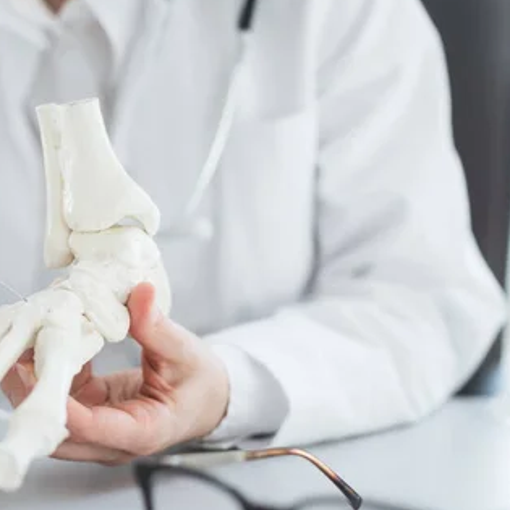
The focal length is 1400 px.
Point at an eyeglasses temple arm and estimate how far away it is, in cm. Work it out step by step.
Position in the image: (263, 455)
Edge pixels: (165, 455), (361, 497)
Apparent size = √((361 - 165)² + (497 - 455)²) = 200 px
Physical size ≈ 9.2 cm
Depth = focal length · physical size / apparent size = 1400 · 9.2 / 200 = 64.4 cm
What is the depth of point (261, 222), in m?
0.86
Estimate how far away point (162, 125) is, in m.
0.85
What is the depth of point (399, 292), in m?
0.82
